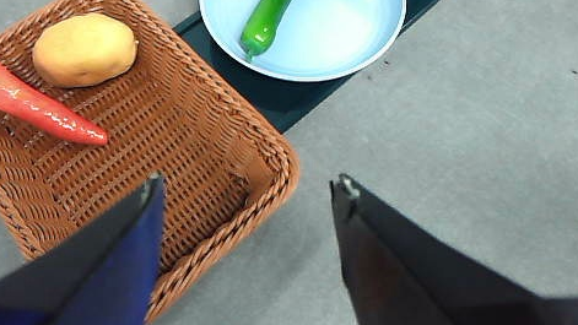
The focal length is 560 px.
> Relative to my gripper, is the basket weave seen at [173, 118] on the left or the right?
left
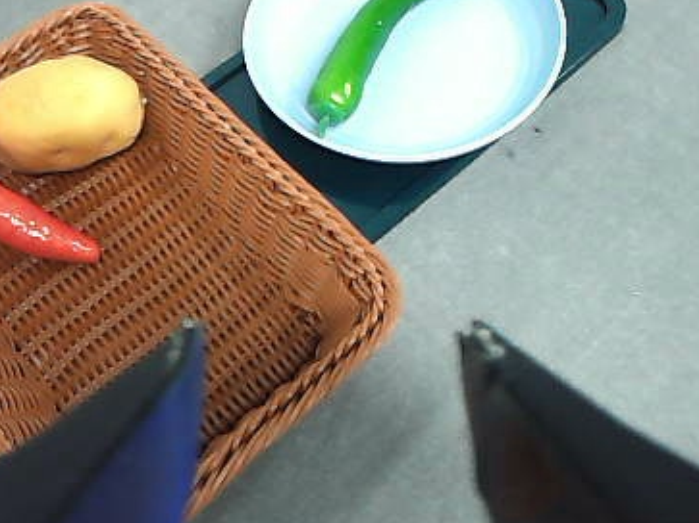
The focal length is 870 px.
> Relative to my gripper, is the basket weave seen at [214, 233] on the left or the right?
left
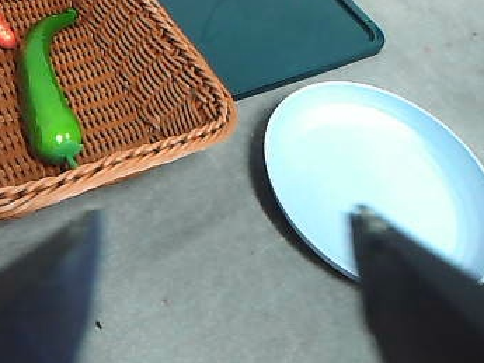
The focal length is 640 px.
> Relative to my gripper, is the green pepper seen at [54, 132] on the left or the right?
left
